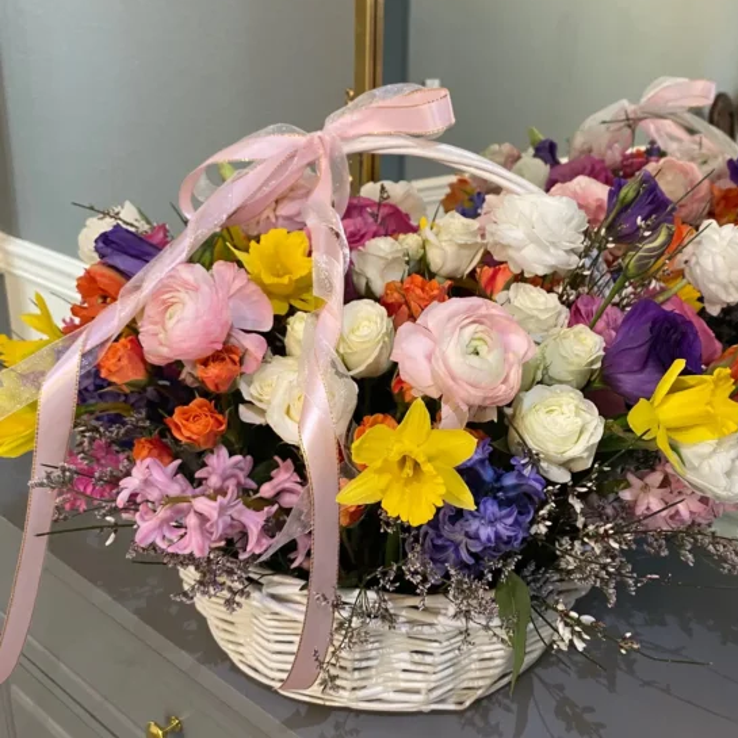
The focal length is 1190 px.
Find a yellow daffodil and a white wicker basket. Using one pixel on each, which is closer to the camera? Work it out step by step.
Yellow daffodil: at (410, 469), depth ≈ 73.3 cm
White wicker basket: at (375, 662), depth ≈ 84.4 cm
Compare the depths: 73.3 < 84.4
Closer to the camera: yellow daffodil
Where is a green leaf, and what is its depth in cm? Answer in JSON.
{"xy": [515, 616], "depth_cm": 79.4}
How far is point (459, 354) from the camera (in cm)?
73.6
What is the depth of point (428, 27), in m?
1.164
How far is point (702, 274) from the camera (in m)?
0.888
